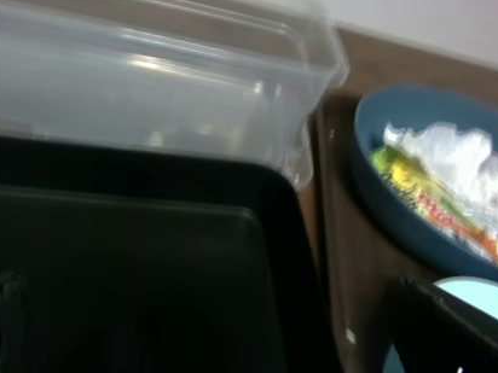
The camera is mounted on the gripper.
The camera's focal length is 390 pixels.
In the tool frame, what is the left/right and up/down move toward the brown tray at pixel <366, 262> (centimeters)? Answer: right by 11.0 centimeters, down by 11.1 centimeters
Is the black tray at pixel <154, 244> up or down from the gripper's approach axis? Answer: down
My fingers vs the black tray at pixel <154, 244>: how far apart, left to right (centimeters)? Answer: left by 3.3 centimeters
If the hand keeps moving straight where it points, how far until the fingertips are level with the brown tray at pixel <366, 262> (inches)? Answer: 5.5 inches
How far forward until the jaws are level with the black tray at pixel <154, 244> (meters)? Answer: 0.125 meters
